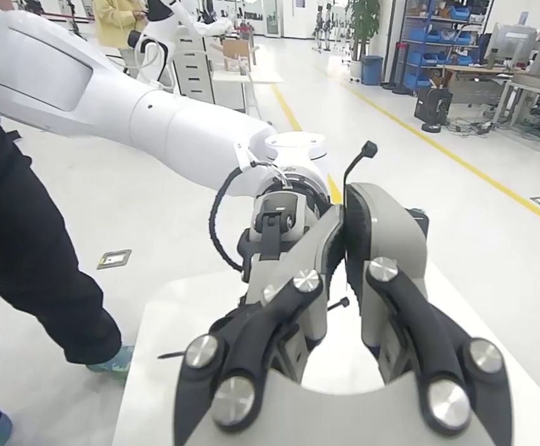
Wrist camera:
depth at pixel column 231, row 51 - 2.64 metres
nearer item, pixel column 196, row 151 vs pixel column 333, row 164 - pixel column 196, row 151
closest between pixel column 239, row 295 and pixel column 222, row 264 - pixel column 239, row 295
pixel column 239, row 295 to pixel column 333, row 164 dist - 2.13 metres
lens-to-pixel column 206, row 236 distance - 1.89 metres
